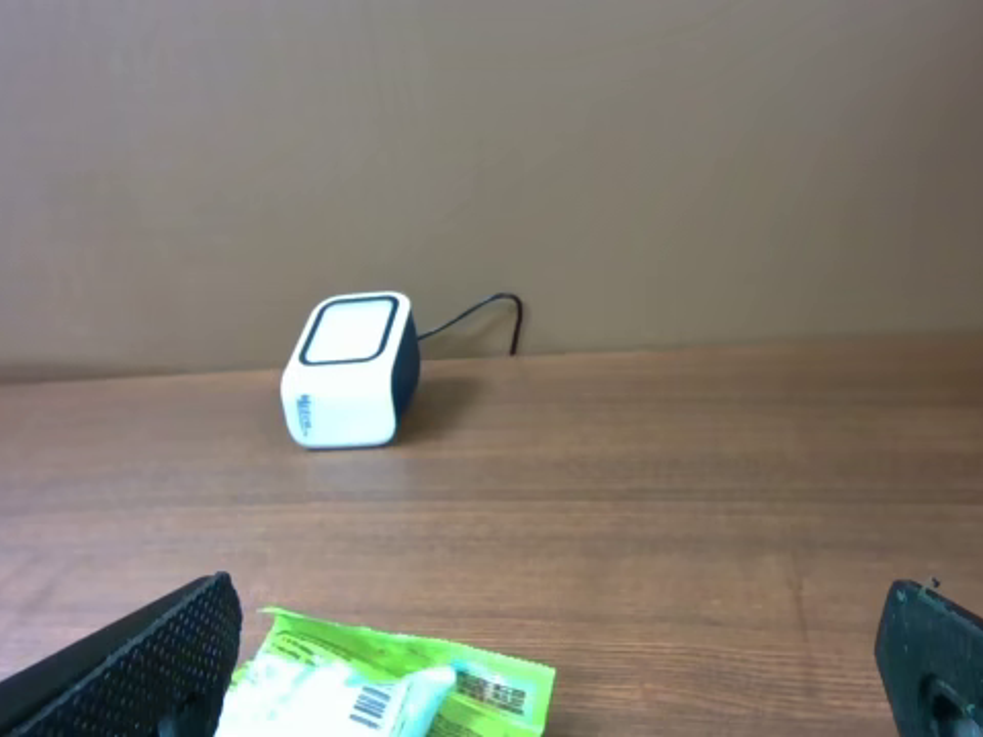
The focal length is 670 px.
Should the end effector go left or right so it's aligned with the white box-shaped scanner at (353, 365)?
[1] left
[2] right
Answer:
1
Forward gap along the approach axis between gripper tips and the white box-shaped scanner at (353, 365)?
[1] 0.743 m
[2] 0.386 m
Answer:
2
What depth does the camera see the green packet at (494, 707) at?
[1] 0.265 m
[2] 0.460 m
[3] 0.798 m
[4] 0.153 m
Answer:
1
Does the green packet at (494, 707) appear on the right-hand side relative to the gripper?
[1] No
[2] Yes
Answer:
1
